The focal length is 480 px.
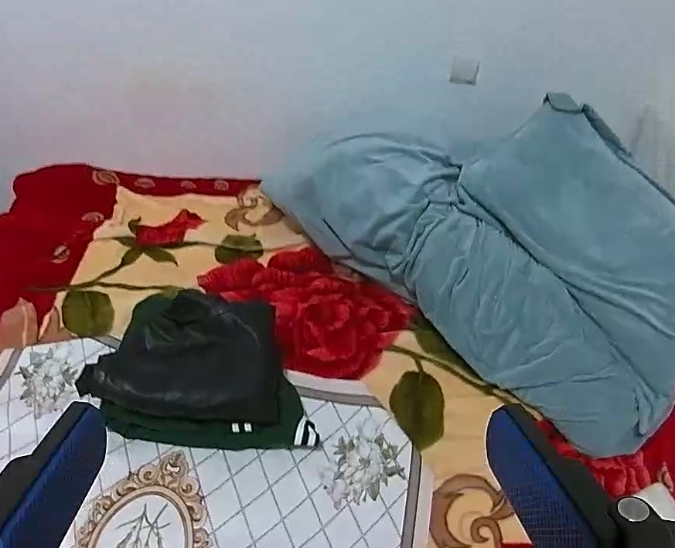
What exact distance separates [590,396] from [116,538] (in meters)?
0.910

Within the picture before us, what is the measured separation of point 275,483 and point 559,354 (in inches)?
24.01

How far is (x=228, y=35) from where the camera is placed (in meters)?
1.119

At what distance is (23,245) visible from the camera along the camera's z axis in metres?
1.019

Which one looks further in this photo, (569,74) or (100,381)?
(569,74)

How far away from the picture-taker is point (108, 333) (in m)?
0.899

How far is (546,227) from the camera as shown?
0.971 m

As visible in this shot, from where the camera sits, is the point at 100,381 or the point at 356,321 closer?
the point at 100,381

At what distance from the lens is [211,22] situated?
3.568ft

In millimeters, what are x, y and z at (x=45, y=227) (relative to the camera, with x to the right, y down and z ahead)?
(-777, -118, 1081)

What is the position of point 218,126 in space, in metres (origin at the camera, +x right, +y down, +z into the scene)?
(-0.343, -0.428, 1.292)

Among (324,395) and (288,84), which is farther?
(288,84)

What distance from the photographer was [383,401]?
2.924 ft

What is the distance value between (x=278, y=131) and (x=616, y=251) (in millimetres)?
969

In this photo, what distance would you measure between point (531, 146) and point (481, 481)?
2.469 feet

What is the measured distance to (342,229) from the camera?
41.87 inches

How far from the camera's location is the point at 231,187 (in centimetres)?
137.4

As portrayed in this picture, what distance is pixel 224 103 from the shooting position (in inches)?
49.22

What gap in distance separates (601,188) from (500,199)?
0.842ft

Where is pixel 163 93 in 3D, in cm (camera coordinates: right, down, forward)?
(-48.7, -51.0, 119.7)

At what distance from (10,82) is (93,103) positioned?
0.288m
